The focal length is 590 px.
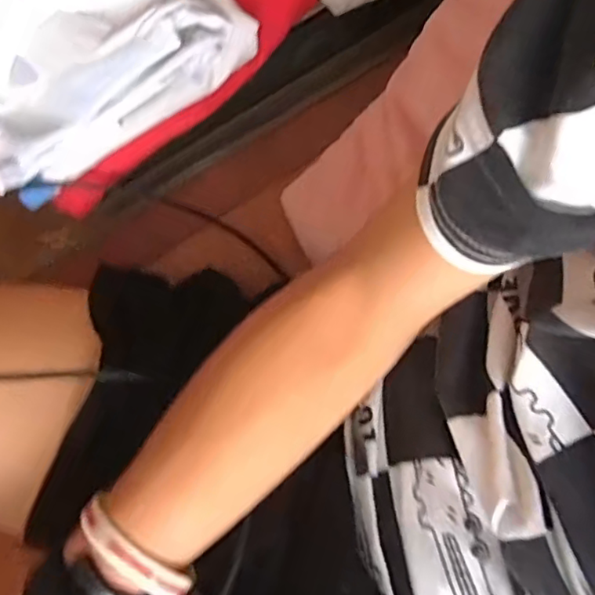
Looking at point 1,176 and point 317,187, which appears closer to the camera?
point 1,176

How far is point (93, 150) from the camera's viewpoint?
1.499 feet

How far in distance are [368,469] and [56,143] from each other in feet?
1.042

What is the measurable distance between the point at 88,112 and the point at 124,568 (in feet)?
0.985

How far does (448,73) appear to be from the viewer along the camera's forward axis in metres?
0.419

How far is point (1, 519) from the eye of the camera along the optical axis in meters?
0.434

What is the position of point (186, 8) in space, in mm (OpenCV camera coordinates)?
(-90, -233, 443)

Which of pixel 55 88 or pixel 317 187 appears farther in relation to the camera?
pixel 317 187

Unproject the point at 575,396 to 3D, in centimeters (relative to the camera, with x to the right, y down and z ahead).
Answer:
(13.2, 4.4, 28.8)

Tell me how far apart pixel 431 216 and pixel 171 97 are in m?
0.297

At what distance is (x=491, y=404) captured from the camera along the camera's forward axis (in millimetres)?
310

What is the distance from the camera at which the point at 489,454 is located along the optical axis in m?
0.304

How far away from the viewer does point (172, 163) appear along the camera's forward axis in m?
0.571

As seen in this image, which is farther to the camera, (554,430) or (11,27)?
(11,27)

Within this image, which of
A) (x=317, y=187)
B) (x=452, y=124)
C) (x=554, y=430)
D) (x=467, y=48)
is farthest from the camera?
(x=317, y=187)

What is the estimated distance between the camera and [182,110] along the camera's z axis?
1.561 feet

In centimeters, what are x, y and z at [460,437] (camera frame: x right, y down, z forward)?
(8.4, 6.7, 31.6)

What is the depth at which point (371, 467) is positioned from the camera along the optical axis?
0.352 m

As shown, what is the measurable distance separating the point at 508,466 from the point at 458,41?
0.291 metres

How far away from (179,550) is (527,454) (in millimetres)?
189

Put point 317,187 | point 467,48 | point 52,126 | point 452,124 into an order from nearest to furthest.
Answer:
1. point 452,124
2. point 467,48
3. point 52,126
4. point 317,187

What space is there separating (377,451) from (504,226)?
17.6 cm

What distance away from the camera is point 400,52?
54.3 centimetres
